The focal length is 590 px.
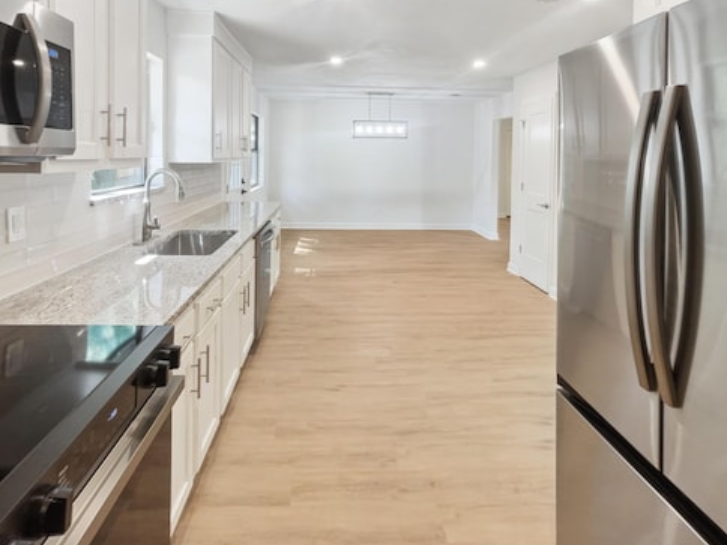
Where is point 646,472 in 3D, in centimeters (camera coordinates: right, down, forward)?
(69, 48, 145)

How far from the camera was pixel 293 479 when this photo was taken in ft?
8.75

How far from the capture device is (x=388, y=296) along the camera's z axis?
624cm

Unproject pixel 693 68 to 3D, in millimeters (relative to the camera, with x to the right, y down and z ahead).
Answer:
(673, -417, 1195)

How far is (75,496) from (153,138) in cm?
352

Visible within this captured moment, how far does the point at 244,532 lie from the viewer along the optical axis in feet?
7.44

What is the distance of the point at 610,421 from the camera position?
1.59m

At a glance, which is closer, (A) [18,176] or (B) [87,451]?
(B) [87,451]

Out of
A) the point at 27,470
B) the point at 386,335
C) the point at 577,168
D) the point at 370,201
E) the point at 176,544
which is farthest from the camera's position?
the point at 370,201

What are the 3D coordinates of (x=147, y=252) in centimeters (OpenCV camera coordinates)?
(-113, -10, 309)

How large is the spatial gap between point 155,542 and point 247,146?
16.7 ft

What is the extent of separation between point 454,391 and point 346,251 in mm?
5345

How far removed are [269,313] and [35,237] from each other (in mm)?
3380

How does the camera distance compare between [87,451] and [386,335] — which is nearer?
[87,451]

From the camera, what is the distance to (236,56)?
17.6 feet

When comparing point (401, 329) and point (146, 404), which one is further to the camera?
point (401, 329)

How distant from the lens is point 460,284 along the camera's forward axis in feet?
22.6

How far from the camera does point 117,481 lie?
1.18 meters

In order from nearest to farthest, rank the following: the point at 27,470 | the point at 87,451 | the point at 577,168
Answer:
the point at 27,470 < the point at 87,451 < the point at 577,168

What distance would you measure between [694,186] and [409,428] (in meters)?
2.30

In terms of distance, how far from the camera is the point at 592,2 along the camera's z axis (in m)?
4.00

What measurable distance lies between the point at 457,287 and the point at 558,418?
4806mm

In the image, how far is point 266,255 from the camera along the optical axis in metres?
4.84
